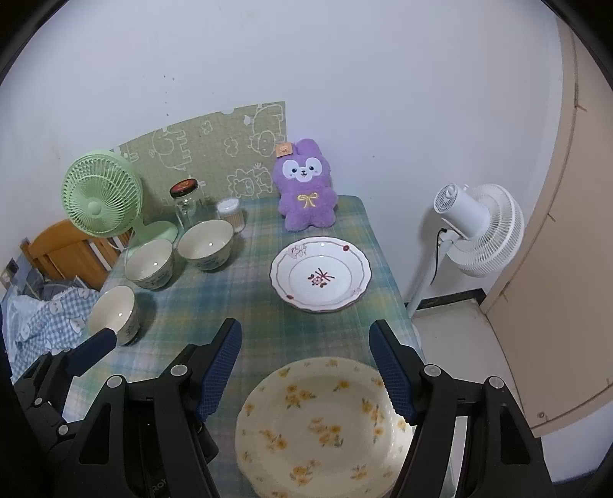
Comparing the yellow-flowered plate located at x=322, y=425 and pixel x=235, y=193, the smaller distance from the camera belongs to the yellow-flowered plate located at x=322, y=425.
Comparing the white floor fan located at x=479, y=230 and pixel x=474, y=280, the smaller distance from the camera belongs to the white floor fan located at x=479, y=230.
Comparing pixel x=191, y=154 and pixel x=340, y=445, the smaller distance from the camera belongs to pixel x=340, y=445.
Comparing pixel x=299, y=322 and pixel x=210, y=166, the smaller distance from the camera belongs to pixel x=299, y=322.
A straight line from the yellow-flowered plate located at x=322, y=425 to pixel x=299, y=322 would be 6.8 in long.
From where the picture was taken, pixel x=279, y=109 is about 19.0 in away.
